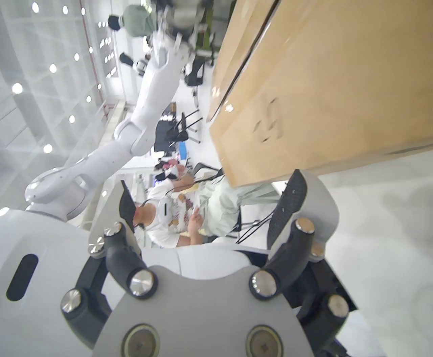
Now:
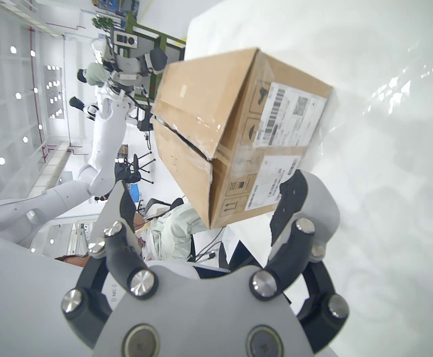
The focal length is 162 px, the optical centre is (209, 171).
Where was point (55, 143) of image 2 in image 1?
[114, 102]
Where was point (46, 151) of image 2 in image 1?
[107, 110]
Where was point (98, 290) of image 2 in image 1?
on the gripper
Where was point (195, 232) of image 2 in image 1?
[244, 205]
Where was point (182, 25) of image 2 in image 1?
out of view
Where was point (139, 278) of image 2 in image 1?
on the gripper
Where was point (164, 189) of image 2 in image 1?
[211, 150]
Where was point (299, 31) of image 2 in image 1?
out of view
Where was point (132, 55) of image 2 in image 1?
out of view
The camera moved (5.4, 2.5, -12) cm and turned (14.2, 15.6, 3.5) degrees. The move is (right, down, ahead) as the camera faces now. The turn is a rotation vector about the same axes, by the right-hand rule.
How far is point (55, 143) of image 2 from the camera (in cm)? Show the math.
In image 1: (114, 102)
Lens distortion: too large to triangulate
Estimated depth ≈ 511.5 cm
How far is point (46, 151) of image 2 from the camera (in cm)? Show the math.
In image 1: (107, 110)
Lens distortion: too large to triangulate
Estimated depth ≈ 497.5 cm
